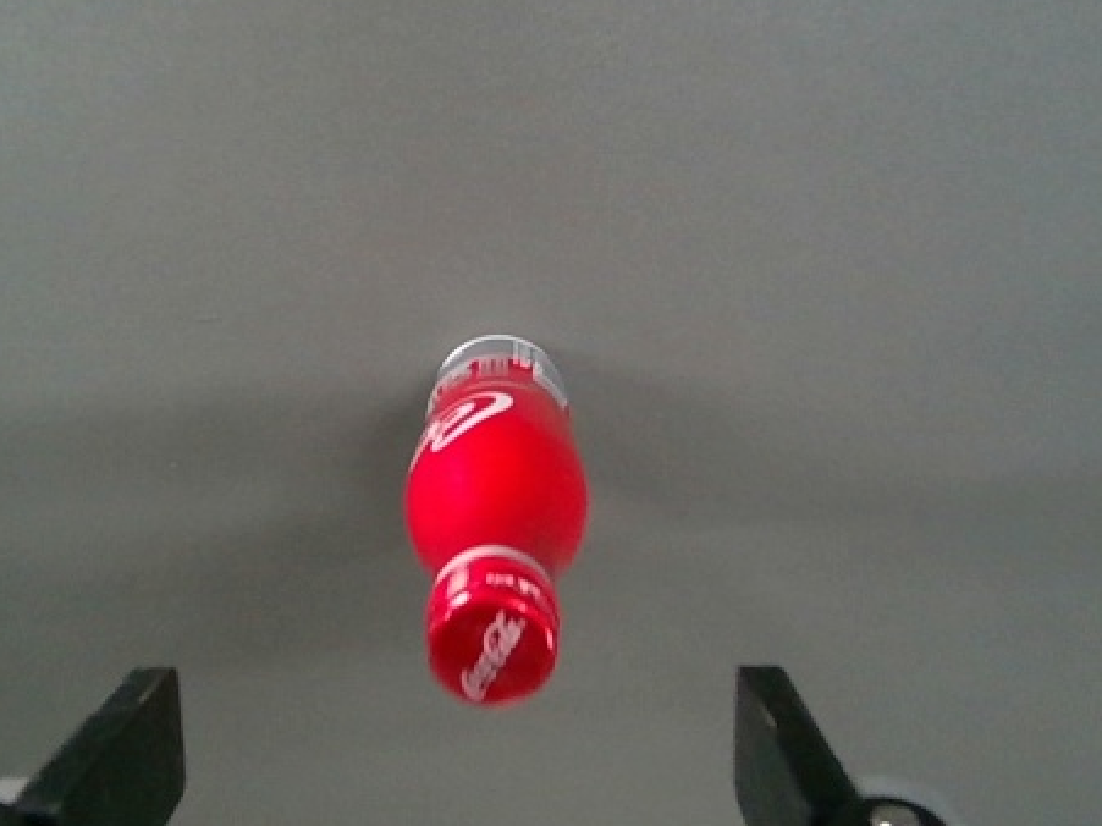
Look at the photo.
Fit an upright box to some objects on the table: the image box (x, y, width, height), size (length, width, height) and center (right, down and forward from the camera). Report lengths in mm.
1. red bottle: [406, 335, 180, 371]; [44, 40, 176]; [-15, 10, 270] mm

